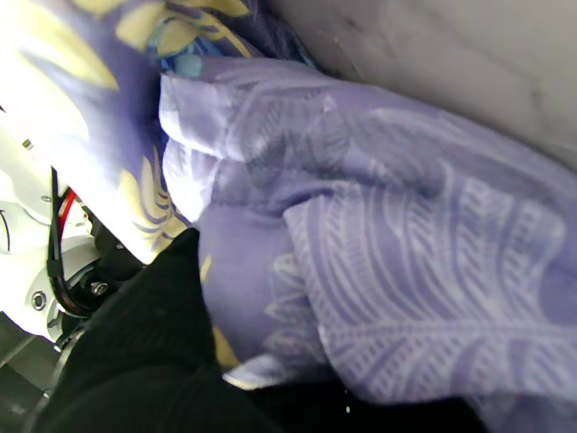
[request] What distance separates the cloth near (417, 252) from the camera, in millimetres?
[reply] It's 56 mm away.
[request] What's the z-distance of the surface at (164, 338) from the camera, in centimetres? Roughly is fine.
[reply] It's 6 cm away.
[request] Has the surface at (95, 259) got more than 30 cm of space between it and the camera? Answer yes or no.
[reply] no
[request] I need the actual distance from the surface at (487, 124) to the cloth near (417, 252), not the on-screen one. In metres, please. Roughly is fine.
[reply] About 0.05 m, straight-line.
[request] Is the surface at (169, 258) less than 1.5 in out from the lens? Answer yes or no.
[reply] no
